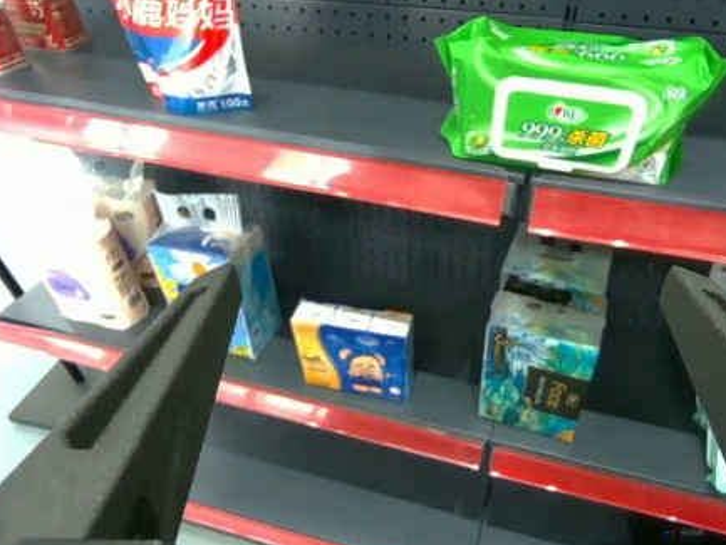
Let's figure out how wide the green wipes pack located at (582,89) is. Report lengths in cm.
10.9cm
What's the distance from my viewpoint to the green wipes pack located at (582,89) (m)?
0.419m
